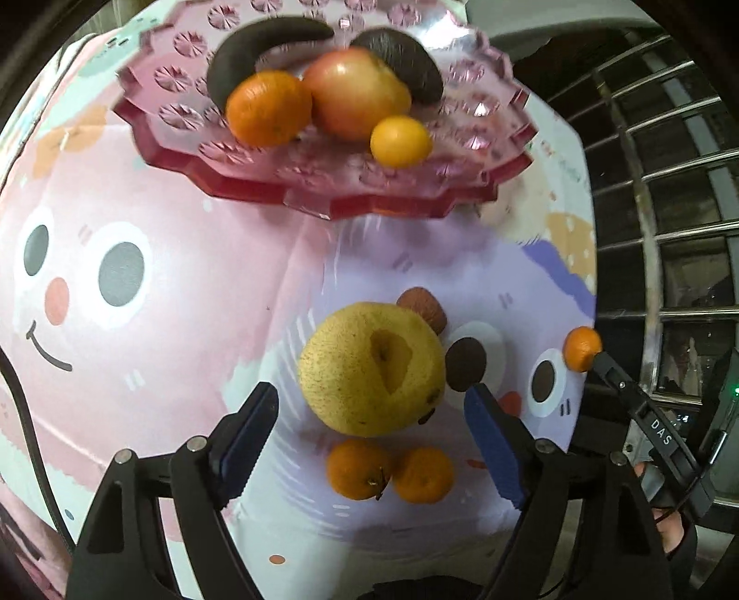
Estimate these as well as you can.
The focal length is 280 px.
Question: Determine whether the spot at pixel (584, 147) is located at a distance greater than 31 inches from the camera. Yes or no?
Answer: no

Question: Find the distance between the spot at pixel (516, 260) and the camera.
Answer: 8.6 inches

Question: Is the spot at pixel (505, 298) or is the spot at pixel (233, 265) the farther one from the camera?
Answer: the spot at pixel (505, 298)

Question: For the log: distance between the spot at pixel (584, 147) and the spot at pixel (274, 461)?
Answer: 28.1 inches

